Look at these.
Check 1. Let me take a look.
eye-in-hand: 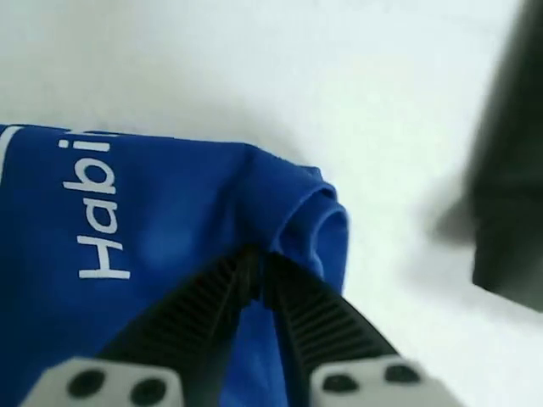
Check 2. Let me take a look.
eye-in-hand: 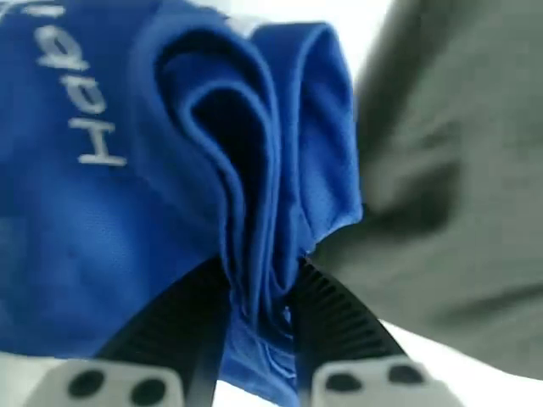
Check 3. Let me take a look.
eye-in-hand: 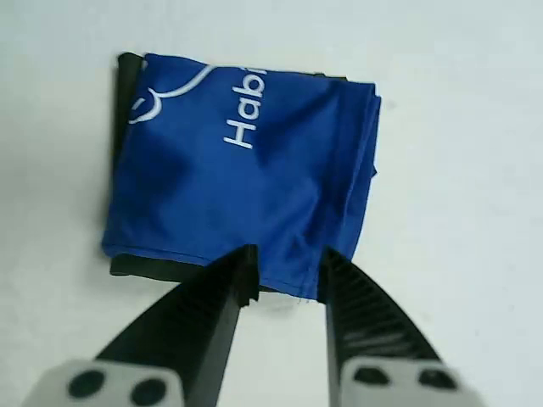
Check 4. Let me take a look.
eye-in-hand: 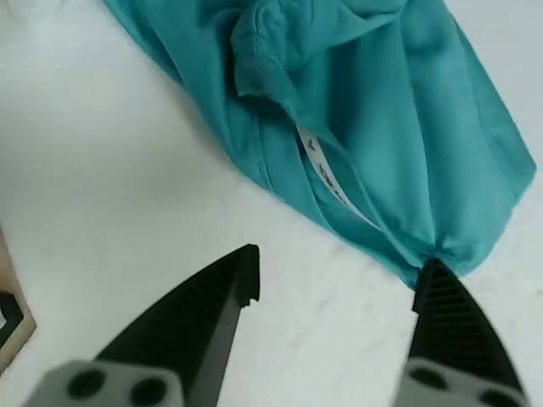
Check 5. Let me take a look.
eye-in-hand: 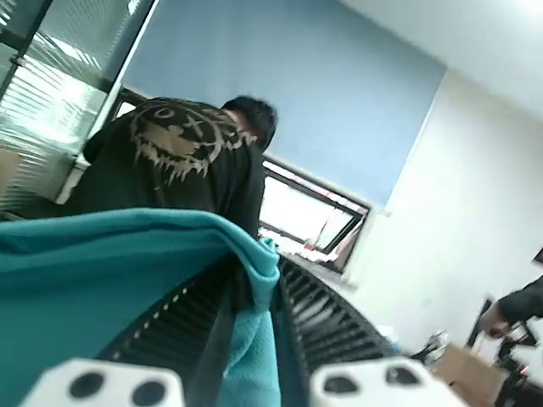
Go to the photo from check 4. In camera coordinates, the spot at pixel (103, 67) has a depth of 193 mm.
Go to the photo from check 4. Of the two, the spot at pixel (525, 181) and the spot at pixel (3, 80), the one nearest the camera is the spot at pixel (3, 80).
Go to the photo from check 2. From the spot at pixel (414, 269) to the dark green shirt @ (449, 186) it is 39 mm.
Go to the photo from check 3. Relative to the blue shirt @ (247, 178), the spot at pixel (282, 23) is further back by 60 mm.
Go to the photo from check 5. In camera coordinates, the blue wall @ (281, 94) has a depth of 2058 mm.
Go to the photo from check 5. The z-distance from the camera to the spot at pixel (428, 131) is 2346 mm.
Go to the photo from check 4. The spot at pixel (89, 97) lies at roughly 193 mm from the camera.
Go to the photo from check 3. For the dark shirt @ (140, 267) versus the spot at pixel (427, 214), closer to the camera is the dark shirt @ (140, 267).
